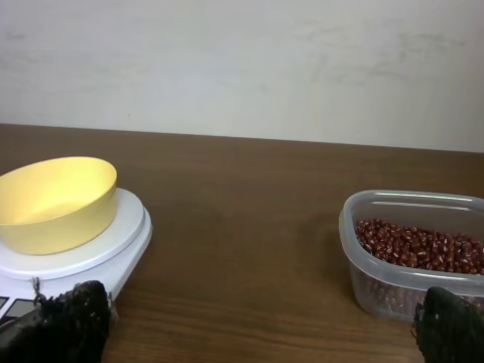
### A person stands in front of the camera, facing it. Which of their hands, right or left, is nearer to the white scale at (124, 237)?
Right

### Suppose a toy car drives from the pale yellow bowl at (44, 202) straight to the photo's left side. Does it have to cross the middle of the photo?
No

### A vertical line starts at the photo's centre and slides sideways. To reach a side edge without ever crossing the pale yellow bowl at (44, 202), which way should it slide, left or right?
Right

